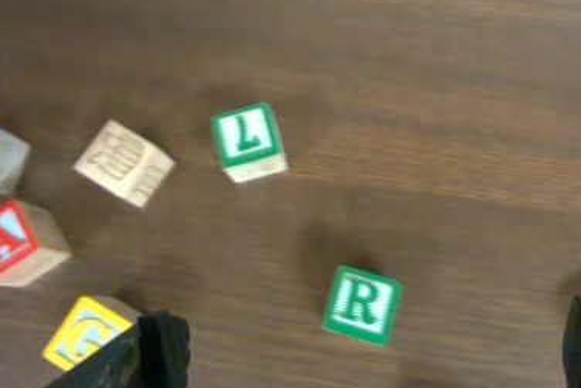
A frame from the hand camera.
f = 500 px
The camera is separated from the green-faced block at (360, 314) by 23.4 centimeters.
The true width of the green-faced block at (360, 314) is 3.2 centimeters.
